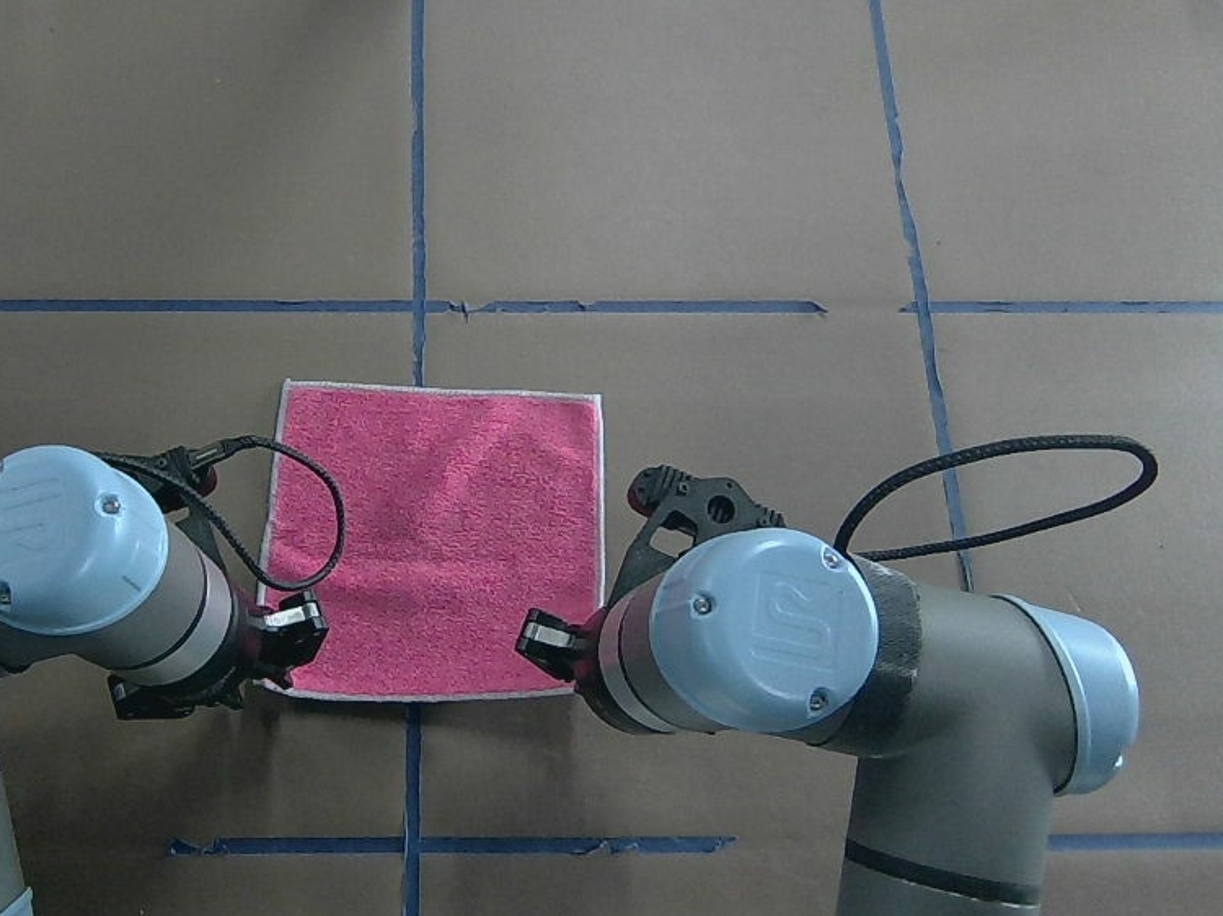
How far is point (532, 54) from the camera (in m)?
0.98
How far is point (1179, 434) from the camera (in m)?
0.86
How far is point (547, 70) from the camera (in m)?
0.98
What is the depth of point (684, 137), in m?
0.96
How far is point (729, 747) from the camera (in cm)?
78.1
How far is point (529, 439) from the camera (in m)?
0.86
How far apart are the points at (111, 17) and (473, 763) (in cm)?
69.8
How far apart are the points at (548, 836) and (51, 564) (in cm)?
43.8
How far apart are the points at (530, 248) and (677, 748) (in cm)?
40.1
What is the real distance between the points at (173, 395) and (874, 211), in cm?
58.2
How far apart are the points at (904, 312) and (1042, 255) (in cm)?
13.0
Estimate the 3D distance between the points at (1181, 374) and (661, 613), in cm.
66.0
